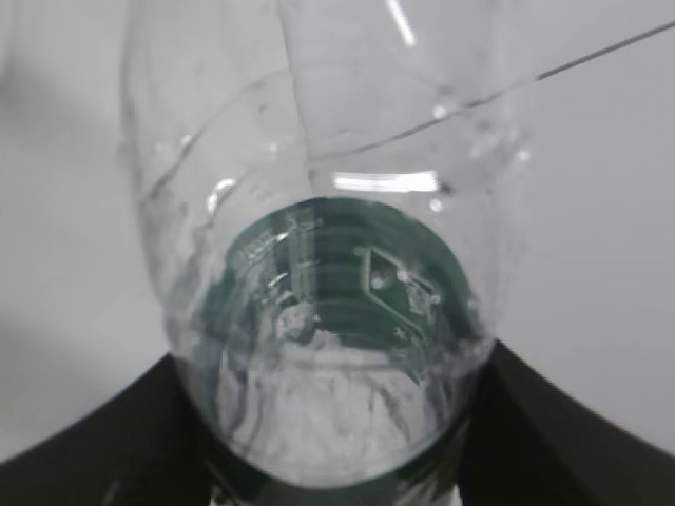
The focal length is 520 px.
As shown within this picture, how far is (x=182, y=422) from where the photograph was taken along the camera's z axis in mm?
83

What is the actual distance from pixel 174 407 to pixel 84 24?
25.8cm

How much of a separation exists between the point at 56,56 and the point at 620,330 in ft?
1.133

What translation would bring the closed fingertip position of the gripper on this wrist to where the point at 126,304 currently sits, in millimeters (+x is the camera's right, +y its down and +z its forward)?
(-95, 6, 114)

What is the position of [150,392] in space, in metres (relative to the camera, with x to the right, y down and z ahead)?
(-0.030, 0.025, 0.083)

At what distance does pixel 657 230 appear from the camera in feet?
1.010

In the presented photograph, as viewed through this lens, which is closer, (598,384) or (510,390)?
(510,390)

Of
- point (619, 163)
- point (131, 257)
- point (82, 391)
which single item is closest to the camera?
point (82, 391)

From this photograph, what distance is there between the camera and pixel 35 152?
0.212 metres

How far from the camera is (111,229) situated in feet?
0.793

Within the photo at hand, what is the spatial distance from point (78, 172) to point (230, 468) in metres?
0.188

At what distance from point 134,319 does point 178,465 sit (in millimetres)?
171

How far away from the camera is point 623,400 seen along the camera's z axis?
327 millimetres

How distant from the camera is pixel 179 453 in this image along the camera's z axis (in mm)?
81

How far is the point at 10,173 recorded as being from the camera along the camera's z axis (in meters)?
0.196

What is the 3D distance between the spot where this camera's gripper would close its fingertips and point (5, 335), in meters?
0.122

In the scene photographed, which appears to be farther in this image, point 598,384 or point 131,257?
point 598,384

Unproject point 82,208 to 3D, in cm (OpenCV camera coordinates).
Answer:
(-11.3, -1.1, 22.9)

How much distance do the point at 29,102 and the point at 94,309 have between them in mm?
90

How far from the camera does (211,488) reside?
9.7 cm

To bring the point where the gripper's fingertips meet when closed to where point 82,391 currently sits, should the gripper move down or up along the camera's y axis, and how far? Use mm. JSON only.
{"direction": "down", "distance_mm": 34}

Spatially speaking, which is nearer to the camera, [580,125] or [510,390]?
[510,390]

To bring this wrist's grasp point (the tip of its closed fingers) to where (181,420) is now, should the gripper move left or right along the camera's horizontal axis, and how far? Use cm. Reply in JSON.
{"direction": "left", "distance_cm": 2.4}

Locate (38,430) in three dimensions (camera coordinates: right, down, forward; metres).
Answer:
(-0.100, 0.066, 0.174)

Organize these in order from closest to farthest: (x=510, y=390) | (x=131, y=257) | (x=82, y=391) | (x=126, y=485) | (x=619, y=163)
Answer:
(x=126, y=485) < (x=510, y=390) < (x=82, y=391) < (x=131, y=257) < (x=619, y=163)

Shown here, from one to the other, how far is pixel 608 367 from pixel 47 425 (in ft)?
1.005

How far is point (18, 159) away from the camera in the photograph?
20.2cm
